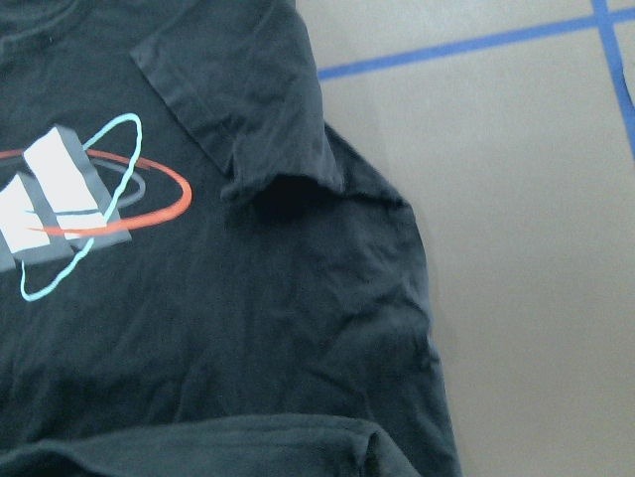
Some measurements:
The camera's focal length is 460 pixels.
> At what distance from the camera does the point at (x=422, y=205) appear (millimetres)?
Around 332mm.
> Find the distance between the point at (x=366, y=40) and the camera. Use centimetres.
Around 37.2cm.
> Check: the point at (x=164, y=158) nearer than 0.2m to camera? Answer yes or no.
no
